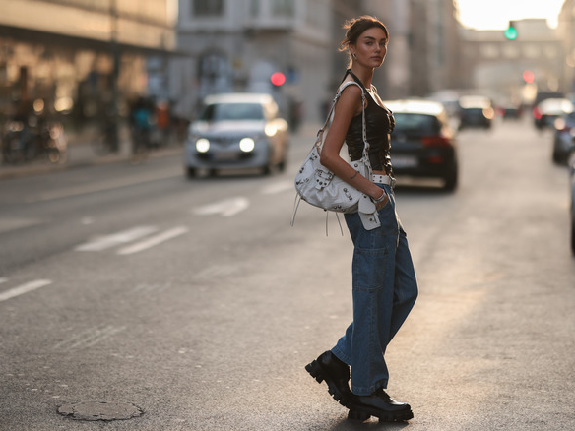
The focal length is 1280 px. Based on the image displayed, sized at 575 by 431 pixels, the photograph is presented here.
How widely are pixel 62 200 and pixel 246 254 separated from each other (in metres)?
7.98

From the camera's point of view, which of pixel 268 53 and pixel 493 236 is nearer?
pixel 493 236

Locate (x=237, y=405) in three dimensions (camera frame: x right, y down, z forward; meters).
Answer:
(-0.23, 0.87, 5.88)

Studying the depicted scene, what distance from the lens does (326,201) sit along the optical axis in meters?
5.45

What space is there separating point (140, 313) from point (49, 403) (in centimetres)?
275

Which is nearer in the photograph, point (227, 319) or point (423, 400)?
point (423, 400)

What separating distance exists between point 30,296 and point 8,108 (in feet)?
106

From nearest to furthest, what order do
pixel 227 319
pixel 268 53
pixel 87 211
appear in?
pixel 227 319 < pixel 87 211 < pixel 268 53

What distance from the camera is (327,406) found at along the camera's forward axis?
19.4ft

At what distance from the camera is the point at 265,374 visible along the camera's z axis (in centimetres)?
660

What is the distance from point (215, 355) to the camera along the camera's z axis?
280 inches

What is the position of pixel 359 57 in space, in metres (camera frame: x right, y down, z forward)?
(0.31, -0.68, 5.51)

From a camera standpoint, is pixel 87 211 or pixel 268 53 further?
pixel 268 53

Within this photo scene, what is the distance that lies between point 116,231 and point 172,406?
8.68 m

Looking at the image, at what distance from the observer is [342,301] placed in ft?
30.2

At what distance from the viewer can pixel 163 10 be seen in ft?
203

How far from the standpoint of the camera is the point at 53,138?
3166 centimetres

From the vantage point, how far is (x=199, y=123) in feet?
87.5

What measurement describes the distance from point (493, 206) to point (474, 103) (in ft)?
180

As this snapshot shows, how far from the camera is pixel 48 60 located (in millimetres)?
44567

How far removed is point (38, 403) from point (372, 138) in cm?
195

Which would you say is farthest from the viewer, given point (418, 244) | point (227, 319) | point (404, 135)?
point (404, 135)

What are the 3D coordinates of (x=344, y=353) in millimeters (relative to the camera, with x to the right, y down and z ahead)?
(254, 621, 5760)
